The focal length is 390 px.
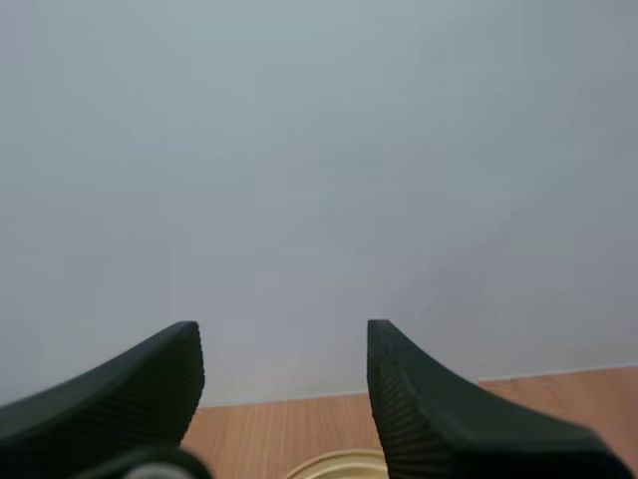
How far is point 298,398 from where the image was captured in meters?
0.45

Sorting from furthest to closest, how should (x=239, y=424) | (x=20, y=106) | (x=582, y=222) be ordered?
(x=239, y=424), (x=582, y=222), (x=20, y=106)

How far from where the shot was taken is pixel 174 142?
0.31 m

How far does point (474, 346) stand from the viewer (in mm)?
424

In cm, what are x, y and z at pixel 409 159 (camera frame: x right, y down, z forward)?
(6.9, -6.6, 32.1)

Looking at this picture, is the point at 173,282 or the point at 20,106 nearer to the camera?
the point at 20,106

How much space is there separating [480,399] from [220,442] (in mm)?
424

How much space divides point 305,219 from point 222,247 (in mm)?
80

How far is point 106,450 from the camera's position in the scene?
72 mm

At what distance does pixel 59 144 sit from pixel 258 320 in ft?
0.75

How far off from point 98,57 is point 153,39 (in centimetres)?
4.3

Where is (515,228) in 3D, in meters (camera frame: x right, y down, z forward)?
(0.175, -0.010, 0.357)

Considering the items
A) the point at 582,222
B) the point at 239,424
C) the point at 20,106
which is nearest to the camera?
the point at 20,106

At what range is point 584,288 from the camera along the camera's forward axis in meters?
0.40

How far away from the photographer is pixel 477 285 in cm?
38.5

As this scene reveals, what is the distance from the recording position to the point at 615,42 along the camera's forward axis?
0.947 ft

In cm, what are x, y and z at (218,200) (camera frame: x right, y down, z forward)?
(-9.1, -3.3, 32.9)

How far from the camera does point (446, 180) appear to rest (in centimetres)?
33.2

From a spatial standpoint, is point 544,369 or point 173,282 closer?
point 173,282

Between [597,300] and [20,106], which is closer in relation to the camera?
[20,106]

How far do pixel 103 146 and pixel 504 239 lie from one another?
0.36m

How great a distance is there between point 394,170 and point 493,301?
0.599ft

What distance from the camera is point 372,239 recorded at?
1.163 feet
